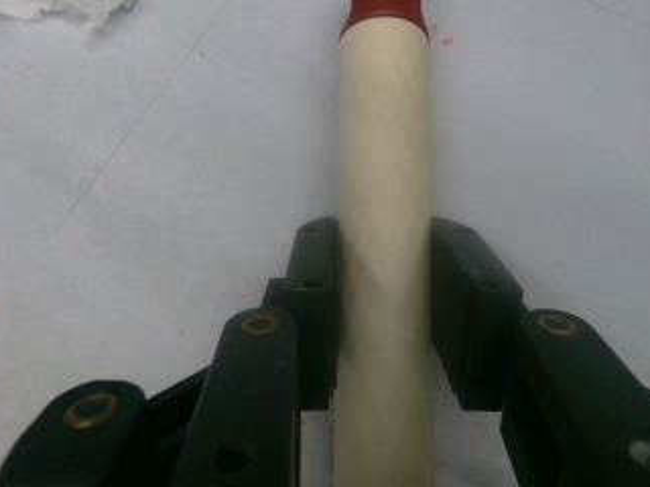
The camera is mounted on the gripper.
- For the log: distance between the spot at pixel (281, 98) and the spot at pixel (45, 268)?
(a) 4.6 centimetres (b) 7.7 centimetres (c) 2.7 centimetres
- b
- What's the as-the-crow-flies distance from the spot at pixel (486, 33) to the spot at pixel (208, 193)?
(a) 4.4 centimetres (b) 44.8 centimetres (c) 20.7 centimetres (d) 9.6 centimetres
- d
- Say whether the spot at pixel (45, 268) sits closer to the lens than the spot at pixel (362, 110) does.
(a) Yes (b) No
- b
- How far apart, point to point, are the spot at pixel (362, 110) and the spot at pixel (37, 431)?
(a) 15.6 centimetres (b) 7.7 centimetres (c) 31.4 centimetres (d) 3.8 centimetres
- b
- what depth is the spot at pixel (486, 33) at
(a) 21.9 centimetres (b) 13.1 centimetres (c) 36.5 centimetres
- b
